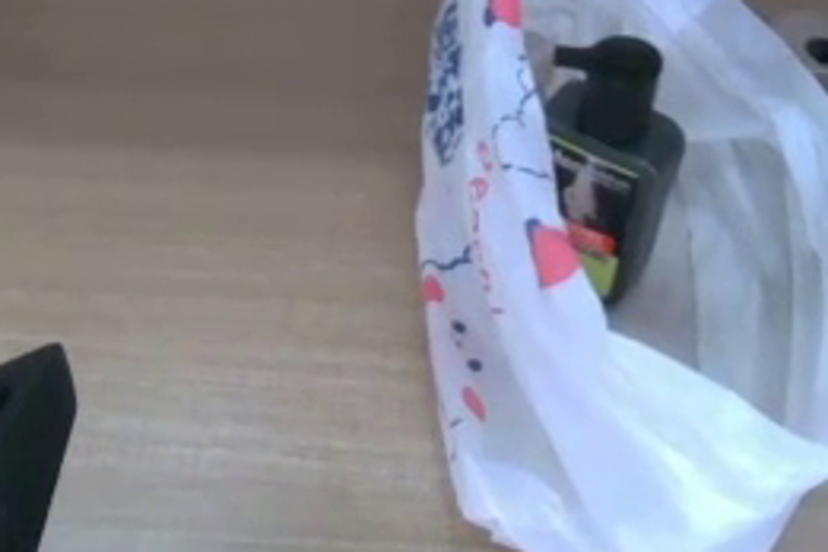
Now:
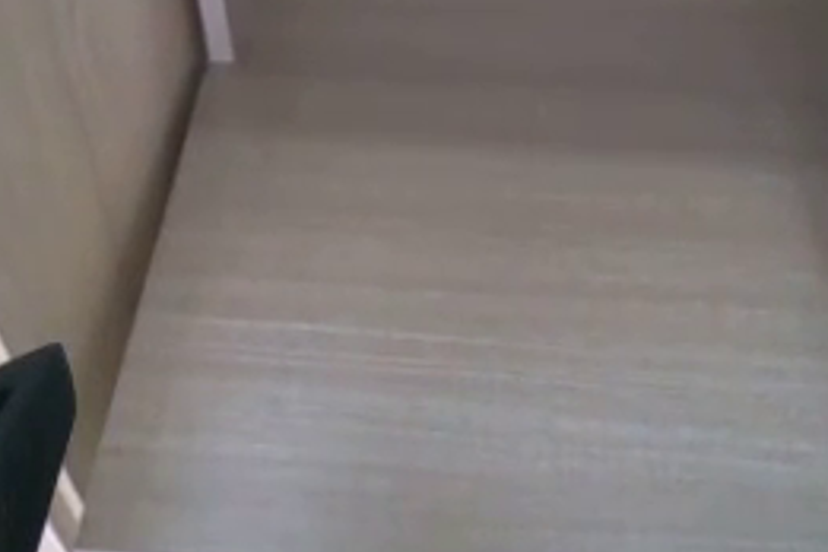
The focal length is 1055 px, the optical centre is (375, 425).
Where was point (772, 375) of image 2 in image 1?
[329, 372]
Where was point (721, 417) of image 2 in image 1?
[265, 413]
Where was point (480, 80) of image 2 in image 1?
[121, 79]
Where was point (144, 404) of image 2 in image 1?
out of view
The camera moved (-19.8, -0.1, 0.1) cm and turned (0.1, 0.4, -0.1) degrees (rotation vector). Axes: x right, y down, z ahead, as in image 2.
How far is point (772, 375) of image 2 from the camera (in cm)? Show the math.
Match in image 1: (329, 372)
Lens distortion: small
Without the rotation = (329, 372) rotated by (-0.1, -0.4, 0.1) degrees = (322, 374)
Disparity in x = 322 - 772 = -450 px
Pixels from centre = 322 - 375 = -53 px
Depth = (focal length * move right - pixels from centre * move ahead) / disparity = (1055 * (-19.8) - (-53) * 0.1) / (-450) = (-20889 - (-5.3)) / (-450) = -20883.7 / (-450) = 46.4 cm
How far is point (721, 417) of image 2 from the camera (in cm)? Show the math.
Match in image 1: (265, 413)
Lens distortion: small
Without the rotation = (265, 413) rotated by (-0.1, -0.4, 0.1) degrees = (258, 415)
Disparity in x = 258 - 721 = -463 px
Pixels from centre = 258 - 375 = -117 px
Depth = (focal length * move right - pixels from centre * move ahead) / disparity = (1055 * (-19.8) - (-117) * 0.1) / (-463) = (-20889 - (-11.7)) / (-463) = -20877.3 / (-463) = 45.1 cm
